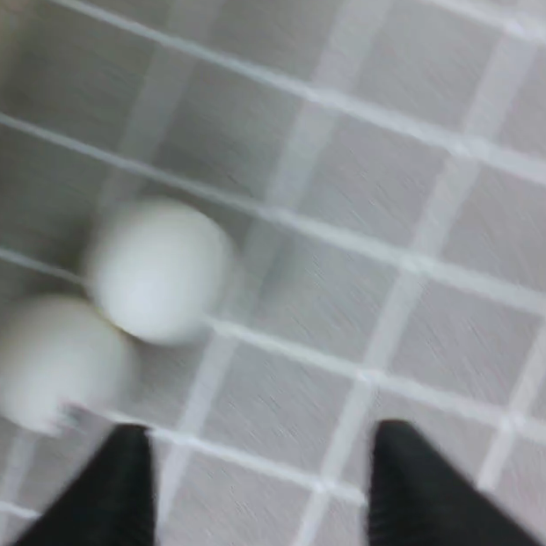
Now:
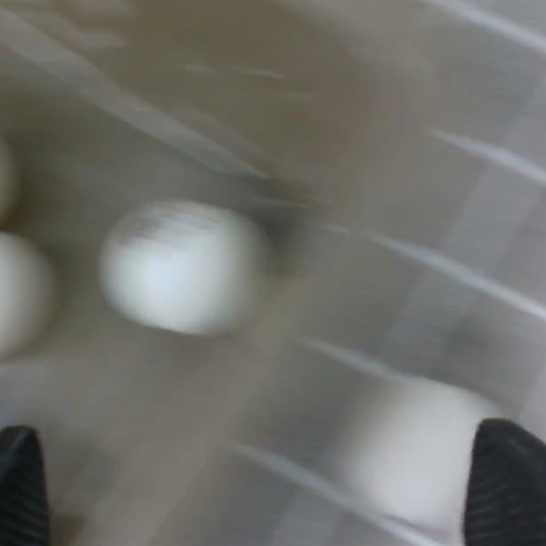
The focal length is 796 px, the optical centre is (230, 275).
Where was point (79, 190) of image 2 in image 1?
out of view
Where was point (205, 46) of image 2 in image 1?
out of view
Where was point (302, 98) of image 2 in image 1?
out of view
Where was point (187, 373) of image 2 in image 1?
out of view
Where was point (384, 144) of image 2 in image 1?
out of view
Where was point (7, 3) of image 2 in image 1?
out of view
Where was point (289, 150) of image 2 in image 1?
out of view
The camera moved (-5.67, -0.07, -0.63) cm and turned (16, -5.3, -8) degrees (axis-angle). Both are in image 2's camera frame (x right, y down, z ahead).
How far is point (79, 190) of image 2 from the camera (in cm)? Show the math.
Match in image 1: out of view, so can't triangulate
Depth by eye ≈ 27.0 cm
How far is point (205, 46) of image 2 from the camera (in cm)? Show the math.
Match in image 1: out of view, so can't triangulate
Depth by eye ≈ 27.5 cm
